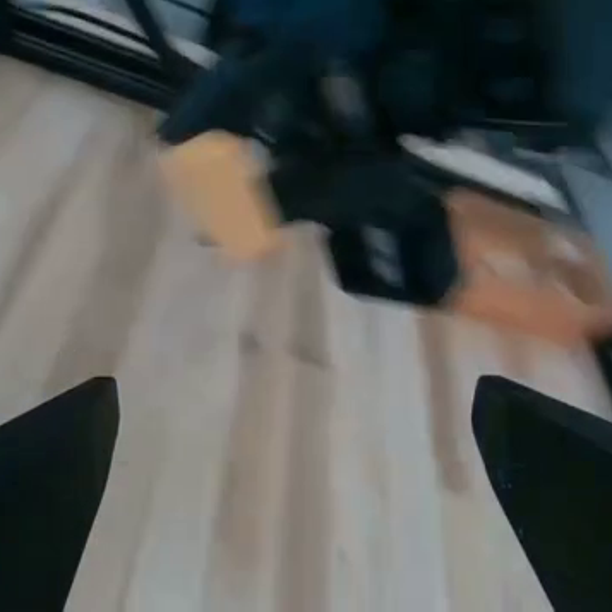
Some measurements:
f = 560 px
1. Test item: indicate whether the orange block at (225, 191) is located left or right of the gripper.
left
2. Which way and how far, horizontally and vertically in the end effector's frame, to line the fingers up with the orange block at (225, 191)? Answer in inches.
left: 0.6 inches and up: 1.2 inches
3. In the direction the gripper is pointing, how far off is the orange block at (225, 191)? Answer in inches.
approx. 2.7 inches
